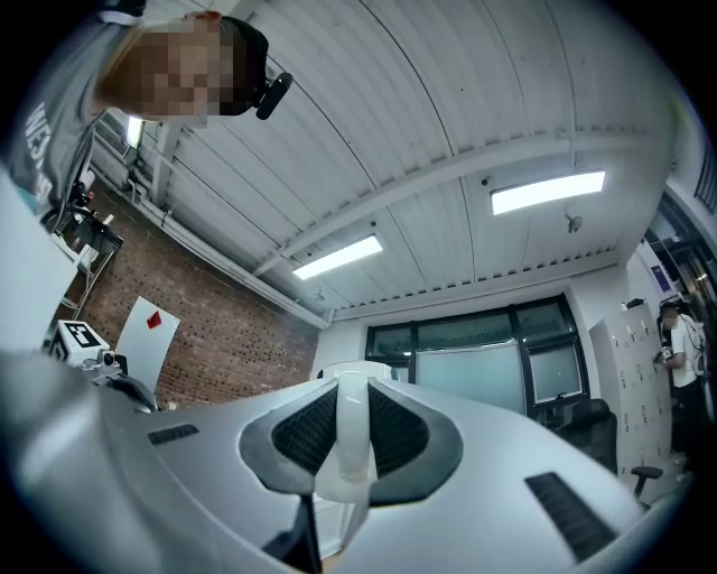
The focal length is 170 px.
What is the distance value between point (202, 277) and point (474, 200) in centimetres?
367.6

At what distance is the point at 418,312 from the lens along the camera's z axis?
2.86 metres

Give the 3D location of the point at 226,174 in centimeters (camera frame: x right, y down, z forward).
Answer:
(-143.9, -136.3, 138.4)

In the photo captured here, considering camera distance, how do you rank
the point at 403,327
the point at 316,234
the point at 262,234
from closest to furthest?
the point at 316,234 < the point at 262,234 < the point at 403,327

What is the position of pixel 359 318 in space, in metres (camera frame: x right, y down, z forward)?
(0.080, 0.492, 3.548)

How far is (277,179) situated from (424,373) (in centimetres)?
339.8

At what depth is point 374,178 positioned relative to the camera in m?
1.39

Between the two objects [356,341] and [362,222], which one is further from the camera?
[356,341]

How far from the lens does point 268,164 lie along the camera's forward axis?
132.4 centimetres

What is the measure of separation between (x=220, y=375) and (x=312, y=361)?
191.7 cm

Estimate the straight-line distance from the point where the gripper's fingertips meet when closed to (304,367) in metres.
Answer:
3.76

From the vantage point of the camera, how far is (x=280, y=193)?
1606mm

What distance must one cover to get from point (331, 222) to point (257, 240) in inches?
53.22

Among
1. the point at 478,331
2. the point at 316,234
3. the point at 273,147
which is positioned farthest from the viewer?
the point at 478,331

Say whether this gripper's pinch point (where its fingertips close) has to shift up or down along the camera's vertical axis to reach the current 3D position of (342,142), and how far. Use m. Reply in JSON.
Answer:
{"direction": "up", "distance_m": 1.347}

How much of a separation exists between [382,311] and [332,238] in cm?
171.4

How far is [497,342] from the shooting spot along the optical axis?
2.19 meters

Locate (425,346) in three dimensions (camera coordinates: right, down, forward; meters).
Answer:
(1.280, 0.939, 2.906)

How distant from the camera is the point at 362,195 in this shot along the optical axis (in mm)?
1553

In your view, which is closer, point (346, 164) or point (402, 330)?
point (346, 164)

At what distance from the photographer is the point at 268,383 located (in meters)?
2.65

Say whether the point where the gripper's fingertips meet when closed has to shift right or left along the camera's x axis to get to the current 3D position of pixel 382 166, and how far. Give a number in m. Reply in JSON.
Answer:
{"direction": "right", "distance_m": 0.250}

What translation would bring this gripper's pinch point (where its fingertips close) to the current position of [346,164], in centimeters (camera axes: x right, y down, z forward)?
(-7.0, -124.1, 119.7)

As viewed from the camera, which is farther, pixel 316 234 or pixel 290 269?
pixel 290 269

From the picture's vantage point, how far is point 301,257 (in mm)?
2486

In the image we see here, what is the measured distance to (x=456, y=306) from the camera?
251.8 centimetres

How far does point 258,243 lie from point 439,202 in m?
2.46
